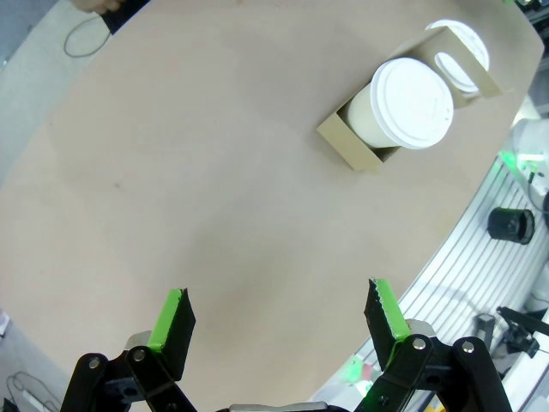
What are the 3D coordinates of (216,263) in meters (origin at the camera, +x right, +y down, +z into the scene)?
(-0.078, 0.071, 0.415)

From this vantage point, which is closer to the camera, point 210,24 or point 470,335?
point 210,24

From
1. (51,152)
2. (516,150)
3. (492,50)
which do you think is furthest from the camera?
(516,150)

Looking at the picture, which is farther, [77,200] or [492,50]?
[492,50]

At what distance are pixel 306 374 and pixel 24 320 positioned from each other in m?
0.479

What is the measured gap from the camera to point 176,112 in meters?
0.397

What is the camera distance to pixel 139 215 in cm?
39.8

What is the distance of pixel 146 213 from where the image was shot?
0.399 m

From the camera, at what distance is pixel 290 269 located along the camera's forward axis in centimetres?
42.8

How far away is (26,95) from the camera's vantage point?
106.9 cm

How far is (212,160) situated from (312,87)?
175 mm

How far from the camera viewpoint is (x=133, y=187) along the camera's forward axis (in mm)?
395

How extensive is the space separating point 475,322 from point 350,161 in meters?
0.580

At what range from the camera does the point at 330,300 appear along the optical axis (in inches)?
17.26

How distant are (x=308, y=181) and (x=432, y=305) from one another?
44.2cm

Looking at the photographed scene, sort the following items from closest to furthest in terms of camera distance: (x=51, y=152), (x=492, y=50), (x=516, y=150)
1. (x=51, y=152)
2. (x=492, y=50)
3. (x=516, y=150)

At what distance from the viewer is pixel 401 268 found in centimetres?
45.1

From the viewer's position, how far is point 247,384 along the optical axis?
42.9 centimetres

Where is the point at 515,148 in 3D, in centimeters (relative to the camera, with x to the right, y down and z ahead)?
(62.0, -15.8, 61.7)

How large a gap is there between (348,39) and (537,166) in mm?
584

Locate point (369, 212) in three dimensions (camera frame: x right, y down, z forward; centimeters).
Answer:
(13.8, 0.3, 43.9)

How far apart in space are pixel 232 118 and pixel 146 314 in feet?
0.995

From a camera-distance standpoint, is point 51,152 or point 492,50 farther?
point 492,50
